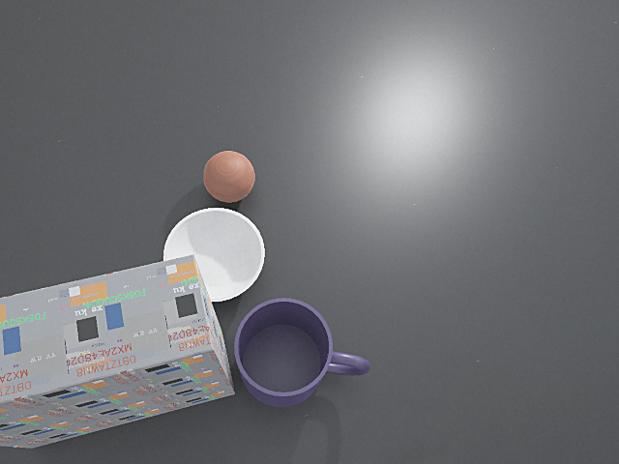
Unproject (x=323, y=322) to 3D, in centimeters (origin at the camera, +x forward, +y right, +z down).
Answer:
(46.2, 1.1, 7.4)

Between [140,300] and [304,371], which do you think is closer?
[140,300]

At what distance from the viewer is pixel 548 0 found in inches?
28.73

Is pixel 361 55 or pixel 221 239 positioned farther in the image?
pixel 361 55

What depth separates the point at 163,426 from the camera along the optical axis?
19.84 inches

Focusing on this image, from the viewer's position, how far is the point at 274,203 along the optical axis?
0.595 metres

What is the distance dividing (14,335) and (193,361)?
10.0 cm

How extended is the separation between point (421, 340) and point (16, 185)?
1.441ft

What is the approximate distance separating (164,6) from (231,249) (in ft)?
1.081

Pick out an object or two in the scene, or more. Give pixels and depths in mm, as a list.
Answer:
- box [108,352]: 317 mm
- bowl [220,249]: 567 mm
- mug [288,352]: 532 mm
- ball [228,176]: 549 mm

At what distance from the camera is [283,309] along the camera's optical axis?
1.612 ft

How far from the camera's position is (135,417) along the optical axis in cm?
48.4

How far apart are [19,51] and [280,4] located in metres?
0.308

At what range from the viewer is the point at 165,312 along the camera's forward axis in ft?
1.075

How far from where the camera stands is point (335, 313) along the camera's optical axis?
553 mm

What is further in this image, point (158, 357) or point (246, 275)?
point (246, 275)

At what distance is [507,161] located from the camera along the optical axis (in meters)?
0.632

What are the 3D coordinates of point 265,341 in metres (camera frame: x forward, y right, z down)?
(0.535, -0.042, 0.104)
